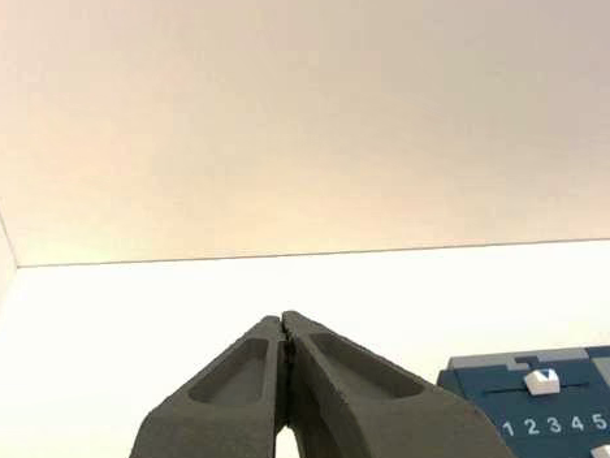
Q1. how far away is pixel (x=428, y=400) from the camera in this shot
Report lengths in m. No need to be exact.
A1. 0.09 meters.

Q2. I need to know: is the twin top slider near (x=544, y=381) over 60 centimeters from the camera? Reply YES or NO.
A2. NO.

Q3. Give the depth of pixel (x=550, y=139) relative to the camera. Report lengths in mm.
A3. 567 millimeters.

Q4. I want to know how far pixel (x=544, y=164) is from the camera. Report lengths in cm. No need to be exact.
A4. 58 centimeters.

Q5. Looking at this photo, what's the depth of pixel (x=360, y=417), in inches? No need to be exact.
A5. 3 inches.

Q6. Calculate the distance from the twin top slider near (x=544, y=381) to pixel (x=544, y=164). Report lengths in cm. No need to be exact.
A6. 27 centimeters.

